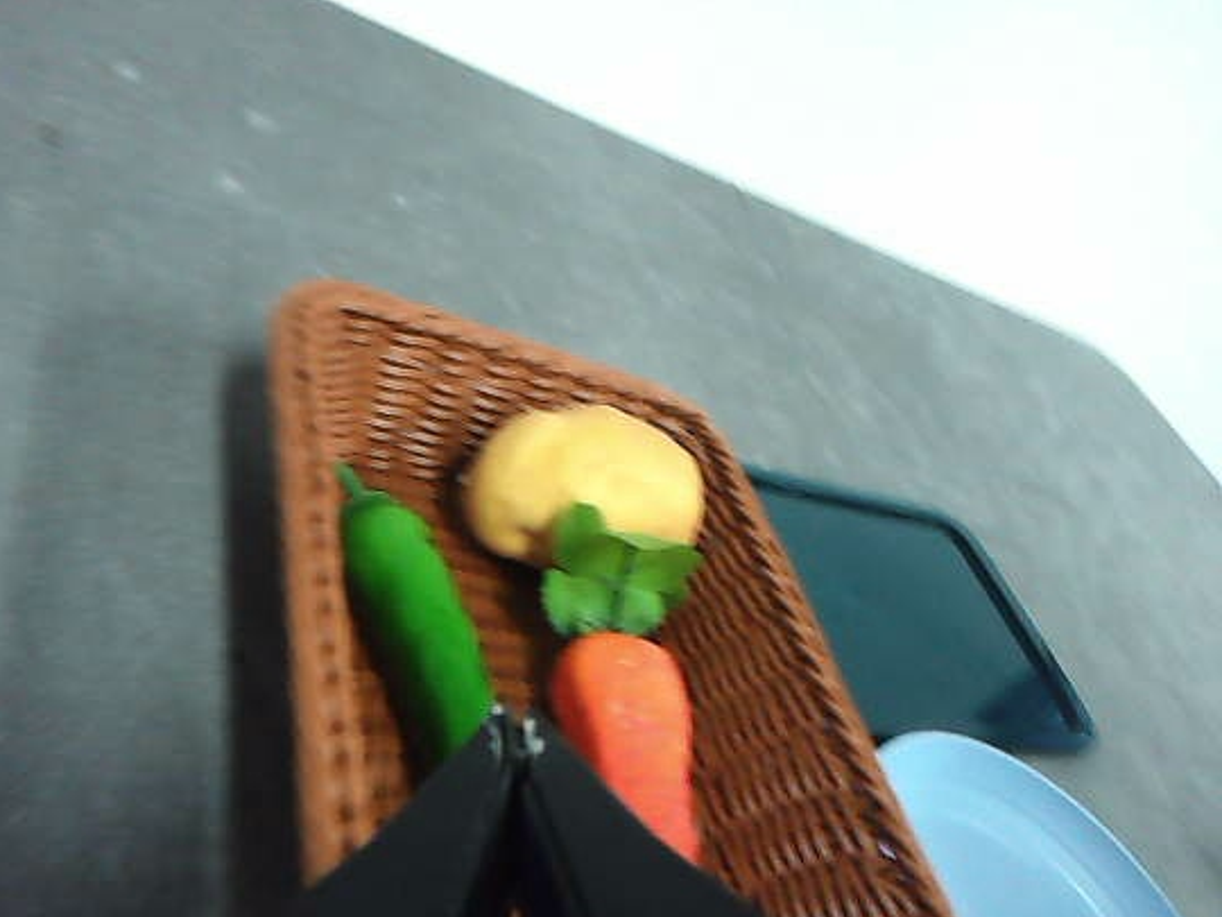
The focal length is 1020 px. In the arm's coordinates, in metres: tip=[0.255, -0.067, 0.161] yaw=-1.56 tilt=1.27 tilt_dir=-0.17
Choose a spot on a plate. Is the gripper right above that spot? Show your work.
Plate: at (1030, 854)
Going straight down, the gripper lands: below the picture
Error right in the picture ≈ 0.329 m
Error up in the picture ≈ 0.163 m
Picture right, in the arm's axes = (cos(yaw), sin(yaw)) = (cos(-1.56), sin(-1.56)) = (0.011, -1.000)
Picture up, in the arm's axes = (-sin(yaw), cos(yaw)) = (1.000, 0.011)
Move = error right * picture right + error up * picture up = 0.329 * (0.011, -1.000) + 0.163 * (1.000, 0.011) = (0.167, -0.327) m
Goal = tip + move = (0.255, -0.067) + (0.167, -0.327) = (0.422, -0.394) m
Length of the move = sqrt(0.167^2 + (-0.327)^2) = 0.367 m
Lined up (within 0.02 m)? 0.367 >= 0.02, so no
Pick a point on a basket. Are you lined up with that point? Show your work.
Basket: at (317, 447)
Going straight down, the gripper lands: below the picture
Error right in the picture ≈ -0.018 m
Error up in the picture ≈ 0.154 m
Picture right, in the arm's axes = (cos(yaw), sin(yaw)) = (cos(-1.56), sin(-1.56)) = (0.011, -1.000)
Picture up, in the arm's axes = (-sin(yaw), cos(yaw)) = (1.000, 0.011)
Move = error right * picture right + error up * picture up = -0.018 * (0.011, -1.000) + 0.154 * (1.000, 0.011) = (0.154, 0.020) m
Goal = tip + move = (0.255, -0.067) + (0.154, 0.020) = (0.409, -0.047) m
Length of the move = sqrt(0.154^2 + 0.020^2) = 0.155 m
Lined up (within 0.02 m)? 0.155 >= 0.02, so no
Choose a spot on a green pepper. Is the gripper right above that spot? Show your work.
Green pepper: at (415, 621)
Going straight down, the gripper lands: below the picture
Error right in the picture ≈ 0.025 m
Error up in the picture ≈ 0.130 m
Picture right, in the arm's axes = (cos(yaw), sin(yaw)) = (cos(-1.56), sin(-1.56)) = (0.011, -1.000)
Picture up, in the arm's axes = (-sin(yaw), cos(yaw)) = (1.000, 0.011)
Move = error right * picture right + error up * picture up = 0.025 * (0.011, -1.000) + 0.130 * (1.000, 0.011) = (0.130, -0.024) m
Goal = tip + move = (0.255, -0.067) + (0.130, -0.024) = (0.385, -0.091) m
Length of the move = sqrt(0.130^2 + (-0.024)^2) = 0.132 m
Lined up (within 0.02 m)? 0.132 >= 0.02, so no
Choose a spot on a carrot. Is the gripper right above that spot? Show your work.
Carrot: at (627, 714)
Going straight down, the gripper lands: below the picture
Error right in the picture ≈ 0.094 m
Error up in the picture ≈ 0.117 m
Picture right, in the arm's axes = (cos(yaw), sin(yaw)) = (cos(-1.56), sin(-1.56)) = (0.011, -1.000)
Picture up, in the arm's axes = (-sin(yaw), cos(yaw)) = (1.000, 0.011)
Move = error right * picture right + error up * picture up = 0.094 * (0.011, -1.000) + 0.117 * (1.000, 0.011) = (0.118, -0.093) m
Goal = tip + move = (0.255, -0.067) + (0.118, -0.093) = (0.373, -0.160) m
Length of the move = sqrt(0.118^2 + (-0.093)^2) = 0.150 m
Lined up (within 0.02 m)? 0.150 >= 0.02, so no
